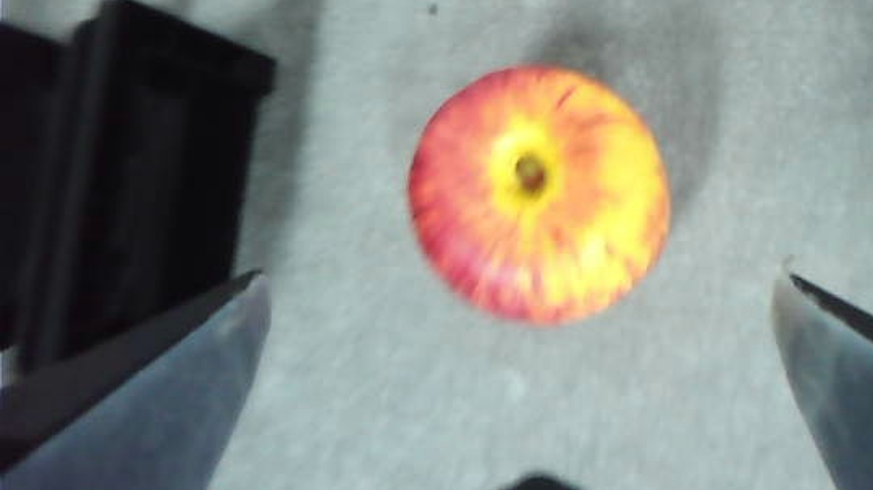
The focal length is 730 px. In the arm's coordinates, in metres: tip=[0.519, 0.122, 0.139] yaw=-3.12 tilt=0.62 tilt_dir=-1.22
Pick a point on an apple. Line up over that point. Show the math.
Apple: at (540, 194)
Spot straight below the gripper: (570, 293)
Error right in the picture ≈ -0.007 m
Error up in the picture ≈ 0.023 m
Picture right, in the arm's axes = (cos(yaw), sin(yaw)) = (cos(-3.12), sin(-3.12)) = (-1.000, -0.022)
Picture up, in the arm's axes = (-sin(yaw), cos(yaw)) = (0.022, -1.000)
Move = error right · picture right + error up · picture up = -0.007 · (-1.000, -0.022) + 0.023 · (0.022, -1.000) = (0.008, -0.023) m
Goal = tip + move = (0.519, 0.122) + (0.008, -0.023) = (0.527, 0.099) m
Length of the move = √(0.008² + (-0.023)²) = 0.024 m
Already lined up (within 0.02 m)? 0.024 ≥ 0.02, so no
